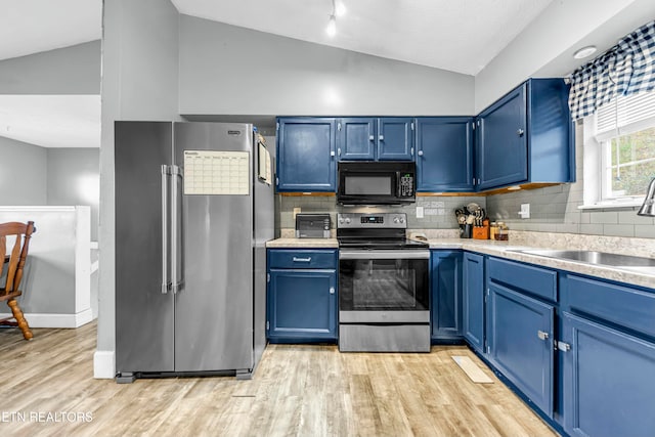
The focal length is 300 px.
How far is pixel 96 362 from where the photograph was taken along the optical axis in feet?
6.77

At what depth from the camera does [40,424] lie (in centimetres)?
160

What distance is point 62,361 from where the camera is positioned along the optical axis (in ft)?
7.50

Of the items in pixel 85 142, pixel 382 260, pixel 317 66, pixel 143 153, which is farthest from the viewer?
pixel 85 142

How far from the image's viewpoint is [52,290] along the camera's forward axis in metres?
2.99

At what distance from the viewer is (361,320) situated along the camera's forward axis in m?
2.49

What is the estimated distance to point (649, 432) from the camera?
106 cm

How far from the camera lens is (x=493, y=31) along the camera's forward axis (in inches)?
90.1

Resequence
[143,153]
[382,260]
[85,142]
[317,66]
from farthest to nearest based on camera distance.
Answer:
[85,142] > [317,66] > [382,260] > [143,153]

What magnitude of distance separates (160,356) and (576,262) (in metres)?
2.49

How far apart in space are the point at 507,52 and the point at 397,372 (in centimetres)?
262

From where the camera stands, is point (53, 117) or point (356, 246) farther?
point (53, 117)

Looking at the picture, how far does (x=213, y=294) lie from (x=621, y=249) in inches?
99.9

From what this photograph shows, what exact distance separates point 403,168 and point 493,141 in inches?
30.9

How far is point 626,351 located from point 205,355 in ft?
7.30

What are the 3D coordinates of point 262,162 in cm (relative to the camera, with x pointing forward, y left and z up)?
(238, 52, 45)

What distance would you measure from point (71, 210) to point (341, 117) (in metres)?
2.89

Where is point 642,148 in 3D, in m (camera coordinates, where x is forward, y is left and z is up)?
(1.78, -1.87, 0.41)

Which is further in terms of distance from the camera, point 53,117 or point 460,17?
point 53,117

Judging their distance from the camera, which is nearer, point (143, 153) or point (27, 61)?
point (143, 153)

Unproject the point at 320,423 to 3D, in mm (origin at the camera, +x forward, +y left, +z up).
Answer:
(1614, 36, -1107)

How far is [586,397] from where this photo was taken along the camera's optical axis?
1.31 meters

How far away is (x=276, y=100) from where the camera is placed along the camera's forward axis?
294cm
